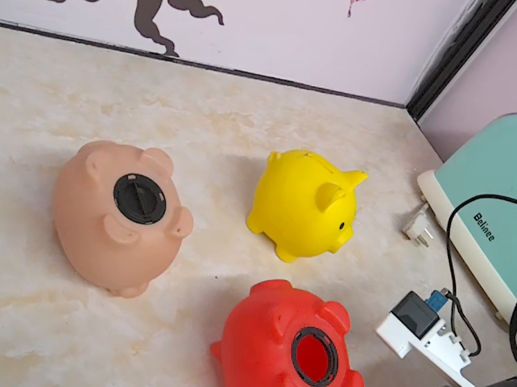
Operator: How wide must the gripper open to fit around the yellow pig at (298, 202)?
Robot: 4.3 inches
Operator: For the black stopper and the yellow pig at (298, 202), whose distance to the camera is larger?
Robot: the yellow pig
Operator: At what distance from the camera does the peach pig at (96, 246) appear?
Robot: 14.1 inches
